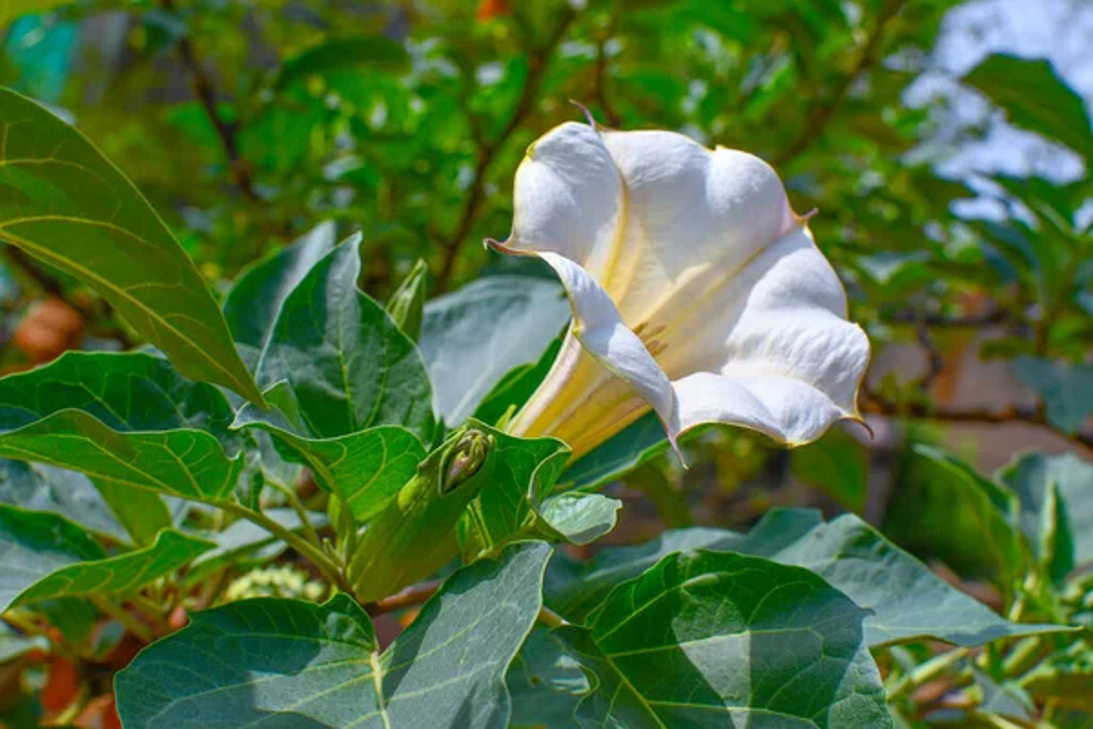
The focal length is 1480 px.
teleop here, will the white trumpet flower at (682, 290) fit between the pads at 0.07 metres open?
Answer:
no
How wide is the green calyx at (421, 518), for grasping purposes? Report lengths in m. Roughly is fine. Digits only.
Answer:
0.02
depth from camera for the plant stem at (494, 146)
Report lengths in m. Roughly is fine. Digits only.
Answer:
0.60
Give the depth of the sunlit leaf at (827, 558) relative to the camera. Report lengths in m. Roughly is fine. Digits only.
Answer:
0.38
